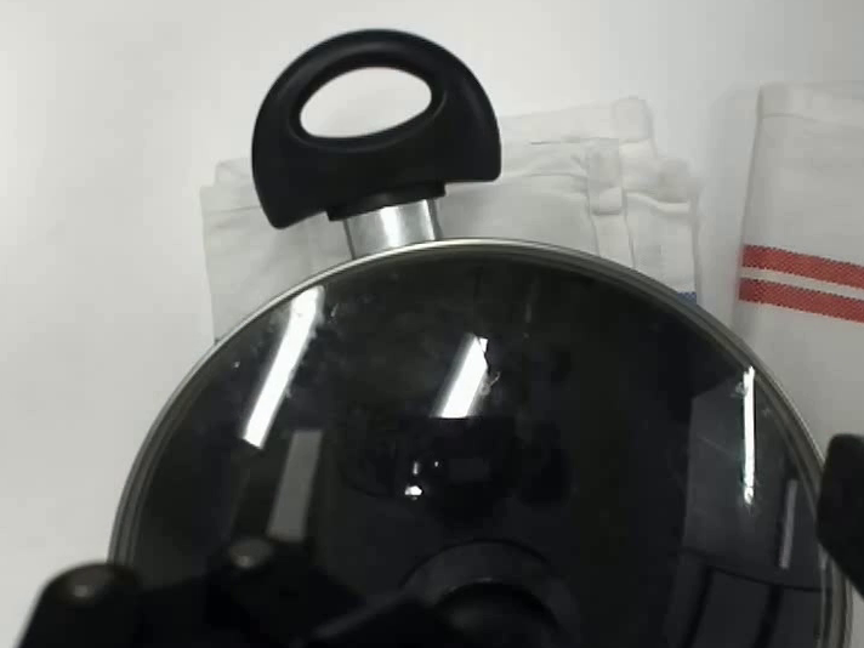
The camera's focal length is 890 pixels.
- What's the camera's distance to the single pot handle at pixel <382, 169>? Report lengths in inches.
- 11.5in.
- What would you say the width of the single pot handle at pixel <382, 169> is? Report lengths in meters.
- 0.056m.
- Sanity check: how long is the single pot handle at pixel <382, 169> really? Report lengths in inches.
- 3.1in.
